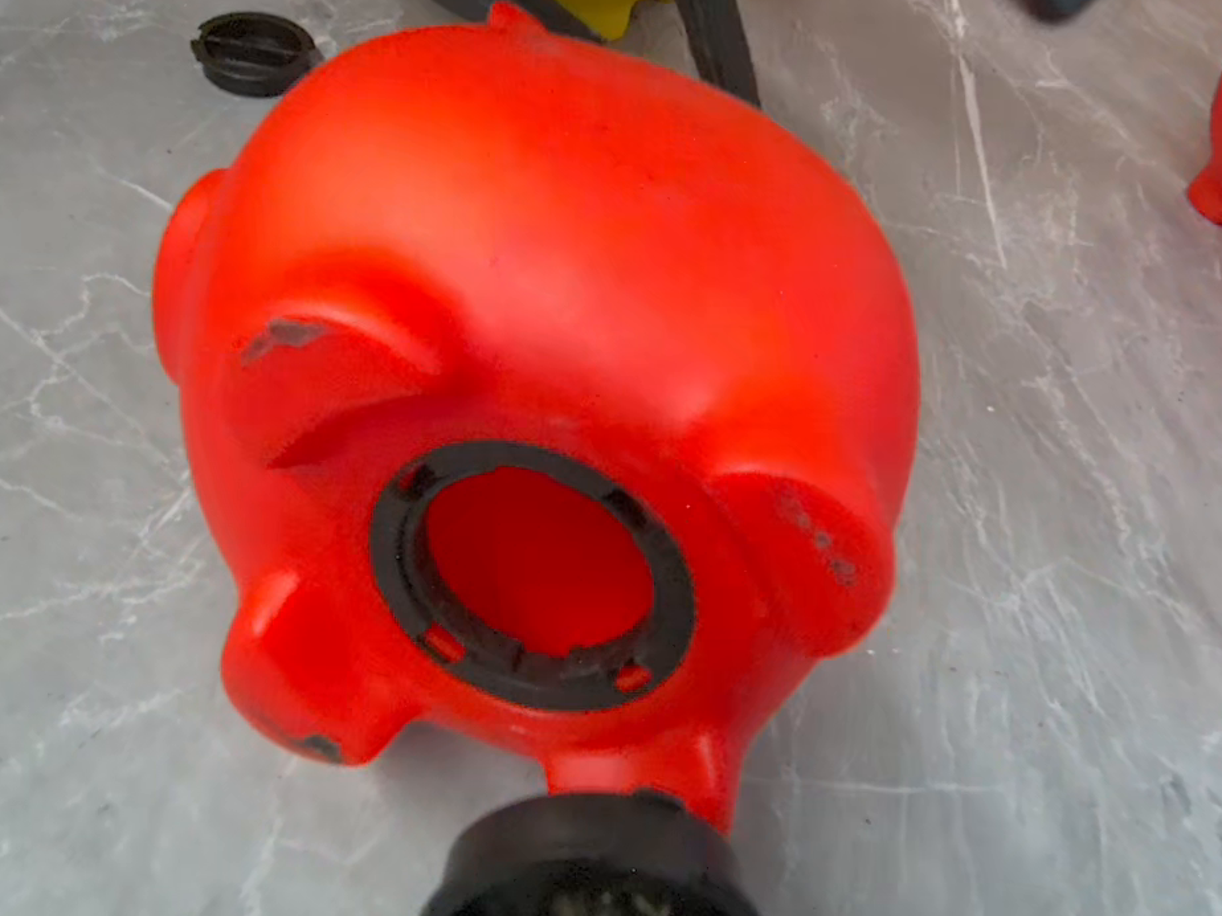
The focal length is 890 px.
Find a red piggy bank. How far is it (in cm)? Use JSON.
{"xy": [538, 313], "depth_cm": 9.0}
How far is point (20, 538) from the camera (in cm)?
17.2
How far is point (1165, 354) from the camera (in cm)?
27.6
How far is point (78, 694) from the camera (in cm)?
15.7
